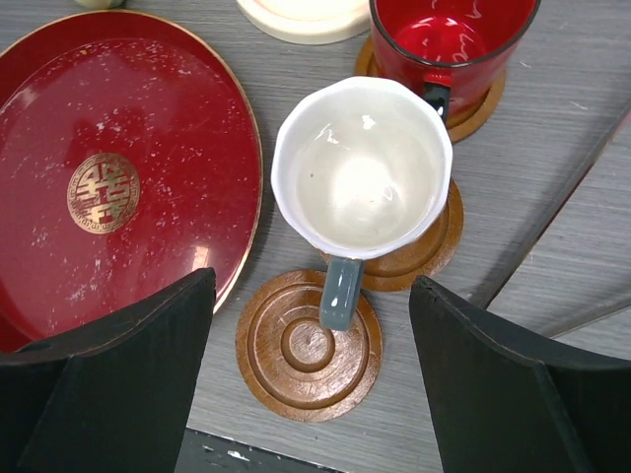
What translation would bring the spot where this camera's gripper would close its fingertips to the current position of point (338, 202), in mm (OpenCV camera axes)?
(13, -34, 39)

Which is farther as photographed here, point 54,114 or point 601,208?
point 54,114

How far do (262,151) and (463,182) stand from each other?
157mm

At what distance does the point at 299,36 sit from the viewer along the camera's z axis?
306 mm

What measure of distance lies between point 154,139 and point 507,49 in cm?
26.9

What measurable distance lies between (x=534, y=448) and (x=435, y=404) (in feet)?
0.167

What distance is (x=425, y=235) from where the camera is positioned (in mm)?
274

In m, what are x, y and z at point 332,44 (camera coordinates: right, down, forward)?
(0.013, -0.154, 0.310)

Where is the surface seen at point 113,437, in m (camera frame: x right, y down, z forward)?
(-0.042, 0.042, 0.079)

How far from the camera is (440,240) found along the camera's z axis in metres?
0.272

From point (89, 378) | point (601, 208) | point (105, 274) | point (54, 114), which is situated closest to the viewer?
point (89, 378)

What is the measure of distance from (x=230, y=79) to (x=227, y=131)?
4.0cm

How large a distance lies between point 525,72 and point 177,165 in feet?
0.912

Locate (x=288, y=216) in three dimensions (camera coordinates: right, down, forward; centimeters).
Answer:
(-1.3, -0.9, 17.6)

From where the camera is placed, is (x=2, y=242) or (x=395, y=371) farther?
(x=2, y=242)

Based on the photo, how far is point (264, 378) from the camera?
28.5 cm

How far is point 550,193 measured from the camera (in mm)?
271

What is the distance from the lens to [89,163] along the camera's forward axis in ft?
1.094

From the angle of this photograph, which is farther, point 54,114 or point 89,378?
point 54,114

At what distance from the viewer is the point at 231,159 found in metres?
0.312

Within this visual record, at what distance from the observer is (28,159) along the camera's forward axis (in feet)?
1.130

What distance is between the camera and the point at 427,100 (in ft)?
0.689

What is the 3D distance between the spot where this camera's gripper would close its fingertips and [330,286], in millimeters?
35

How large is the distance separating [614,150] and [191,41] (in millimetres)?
325

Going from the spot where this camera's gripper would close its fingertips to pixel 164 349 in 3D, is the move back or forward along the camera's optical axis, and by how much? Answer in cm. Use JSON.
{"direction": "back", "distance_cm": 4.6}

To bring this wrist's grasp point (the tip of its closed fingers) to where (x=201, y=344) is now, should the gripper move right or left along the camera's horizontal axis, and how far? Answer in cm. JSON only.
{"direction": "left", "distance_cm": 3.8}

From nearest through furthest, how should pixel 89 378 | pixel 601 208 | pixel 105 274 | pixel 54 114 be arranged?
pixel 89 378
pixel 601 208
pixel 105 274
pixel 54 114
